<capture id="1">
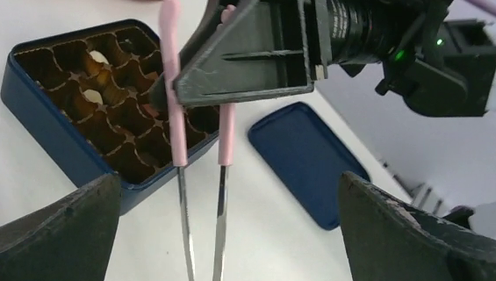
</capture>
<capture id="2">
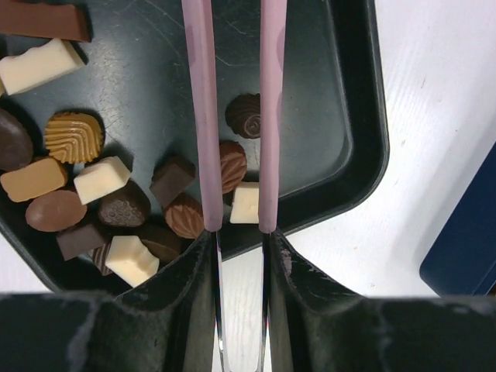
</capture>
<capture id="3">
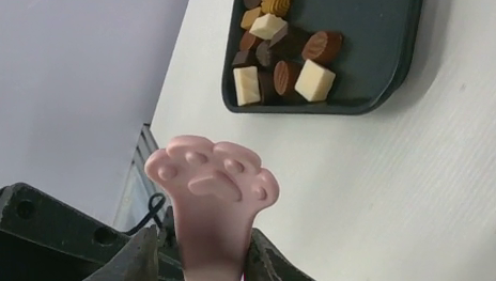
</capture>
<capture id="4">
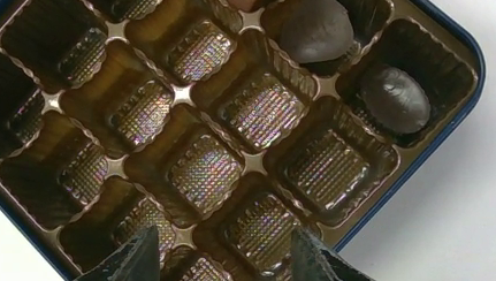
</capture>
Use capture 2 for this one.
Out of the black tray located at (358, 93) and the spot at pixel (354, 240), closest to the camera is the black tray located at (358, 93).
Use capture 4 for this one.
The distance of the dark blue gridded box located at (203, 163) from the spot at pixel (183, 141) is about 1.5 cm.
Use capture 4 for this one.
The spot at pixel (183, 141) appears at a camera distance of 24.6 cm.
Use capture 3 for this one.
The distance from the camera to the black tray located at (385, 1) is 34.9 cm.
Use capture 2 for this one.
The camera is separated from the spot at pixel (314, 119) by 22.9 cm.
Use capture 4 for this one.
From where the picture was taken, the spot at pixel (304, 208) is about 24.1 cm away.
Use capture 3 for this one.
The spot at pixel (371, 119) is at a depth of 34.3 cm.
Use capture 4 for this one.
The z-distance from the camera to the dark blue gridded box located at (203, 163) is 25.1 cm.
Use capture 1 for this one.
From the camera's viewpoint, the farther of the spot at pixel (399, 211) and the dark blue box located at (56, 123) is the dark blue box located at (56, 123).
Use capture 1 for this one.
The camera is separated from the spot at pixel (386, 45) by 29.1 cm.
